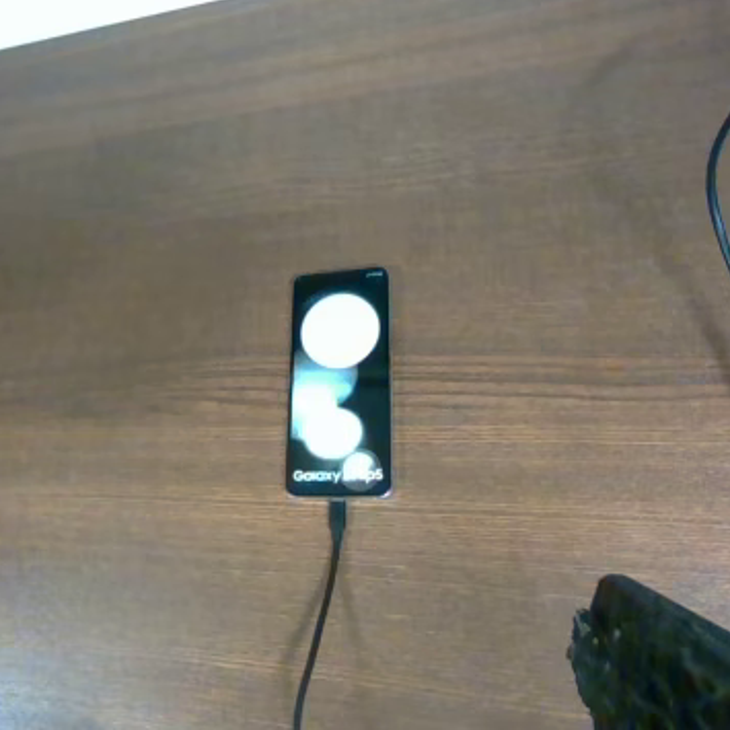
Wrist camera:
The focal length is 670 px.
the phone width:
6.9 centimeters.
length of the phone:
16.5 centimeters.
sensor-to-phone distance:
46.1 centimeters.
